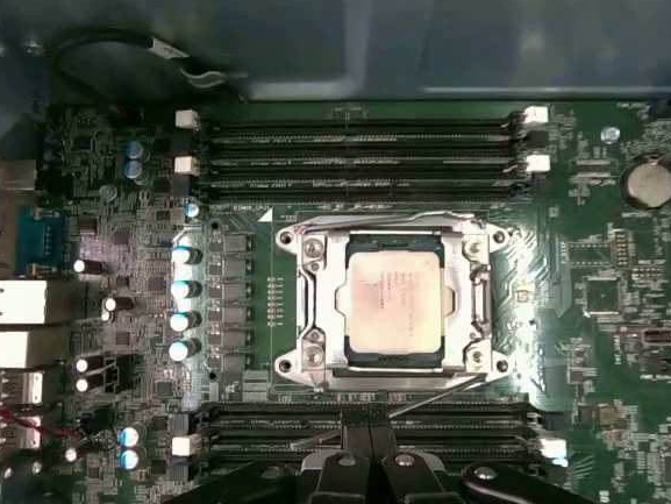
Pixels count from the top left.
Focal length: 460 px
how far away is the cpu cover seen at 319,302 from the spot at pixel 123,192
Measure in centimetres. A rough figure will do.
10 centimetres.
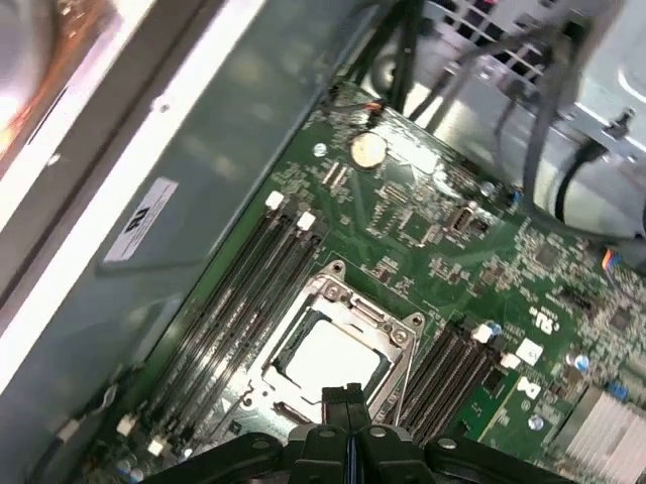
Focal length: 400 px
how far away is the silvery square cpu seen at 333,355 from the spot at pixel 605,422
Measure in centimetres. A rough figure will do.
16 centimetres.
